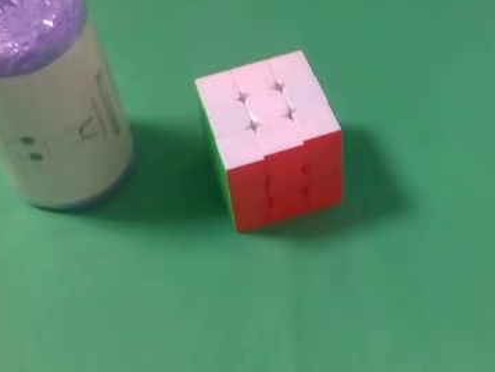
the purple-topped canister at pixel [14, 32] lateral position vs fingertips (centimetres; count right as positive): -11.0
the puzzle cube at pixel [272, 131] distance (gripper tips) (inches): 10.4
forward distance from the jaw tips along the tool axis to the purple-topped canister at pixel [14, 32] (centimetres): 23.9
